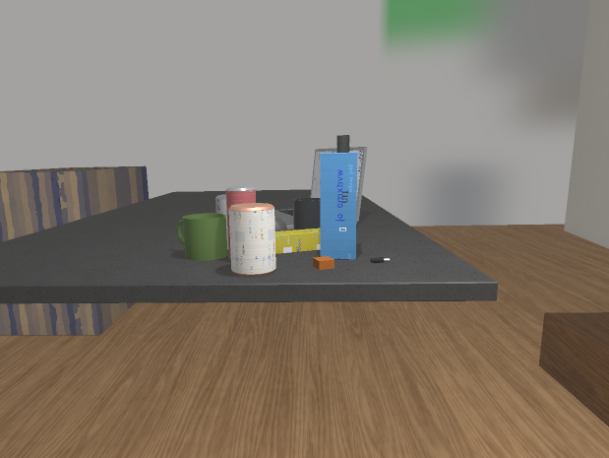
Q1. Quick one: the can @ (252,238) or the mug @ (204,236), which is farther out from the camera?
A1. mug

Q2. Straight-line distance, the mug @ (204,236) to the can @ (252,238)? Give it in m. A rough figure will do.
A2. 0.15

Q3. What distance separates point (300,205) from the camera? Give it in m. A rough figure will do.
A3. 0.92

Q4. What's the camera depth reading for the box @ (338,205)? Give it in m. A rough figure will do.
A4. 0.76

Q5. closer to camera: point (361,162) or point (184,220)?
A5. point (184,220)

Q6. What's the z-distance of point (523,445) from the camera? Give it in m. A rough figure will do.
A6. 1.36

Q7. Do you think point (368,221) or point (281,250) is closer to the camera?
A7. point (281,250)

